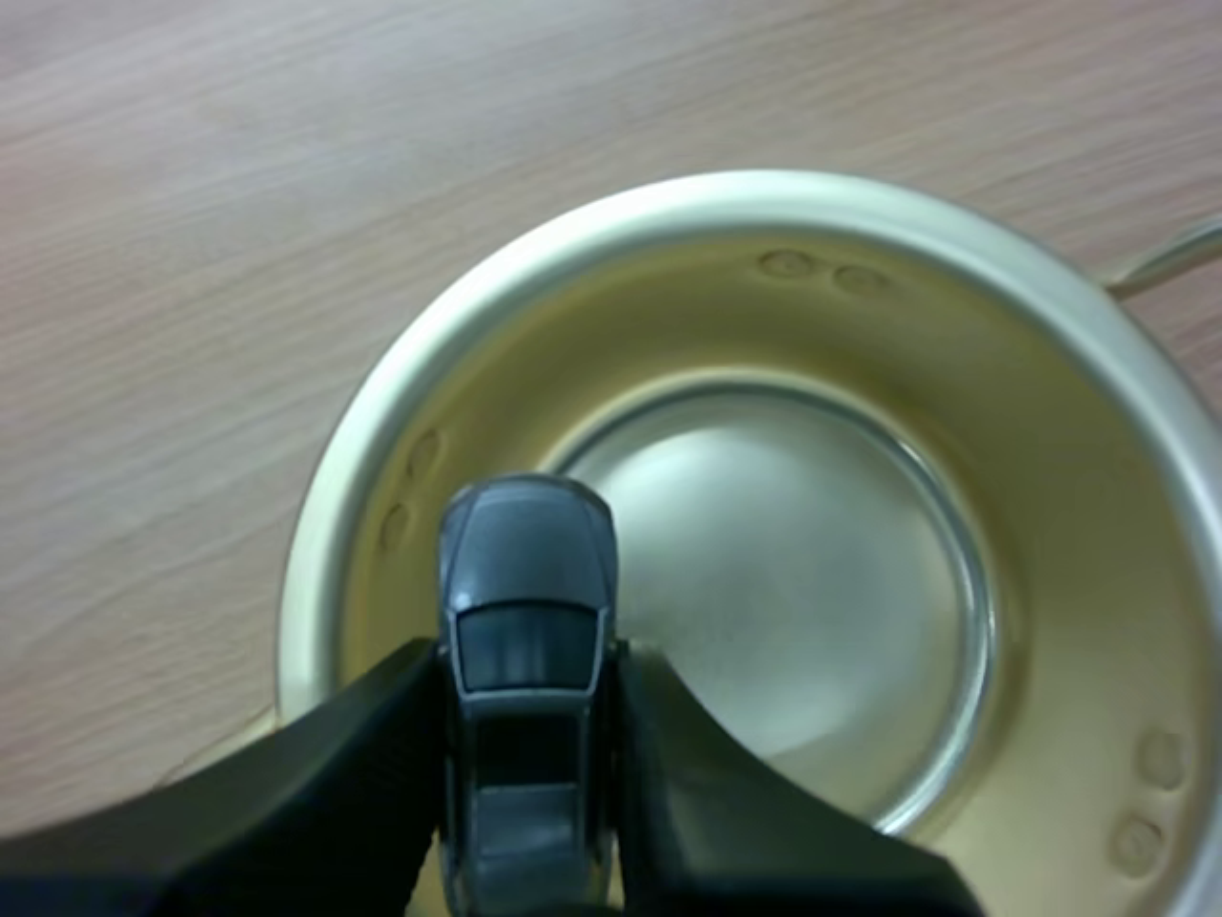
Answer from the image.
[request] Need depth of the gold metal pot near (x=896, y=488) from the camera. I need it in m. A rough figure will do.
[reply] 0.18
